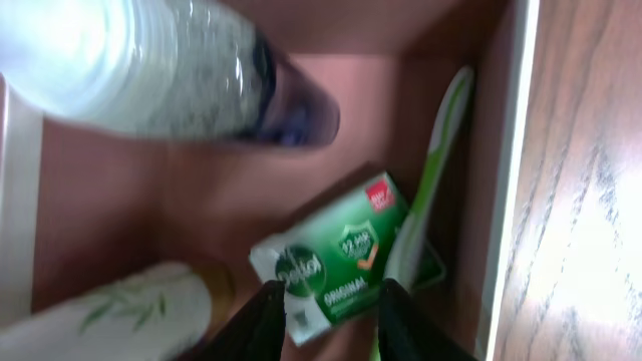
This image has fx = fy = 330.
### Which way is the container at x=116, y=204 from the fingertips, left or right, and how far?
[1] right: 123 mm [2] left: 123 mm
2

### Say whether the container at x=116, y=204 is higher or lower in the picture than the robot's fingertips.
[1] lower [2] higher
2

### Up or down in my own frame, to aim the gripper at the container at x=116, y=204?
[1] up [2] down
2

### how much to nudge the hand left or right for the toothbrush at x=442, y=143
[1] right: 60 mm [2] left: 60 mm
1

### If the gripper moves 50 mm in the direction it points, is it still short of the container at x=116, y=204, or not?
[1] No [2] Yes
2

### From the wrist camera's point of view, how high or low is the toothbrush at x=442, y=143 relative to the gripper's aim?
Up: 18 mm

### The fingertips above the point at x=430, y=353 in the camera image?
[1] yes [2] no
1

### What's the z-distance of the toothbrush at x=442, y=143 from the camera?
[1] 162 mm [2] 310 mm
1

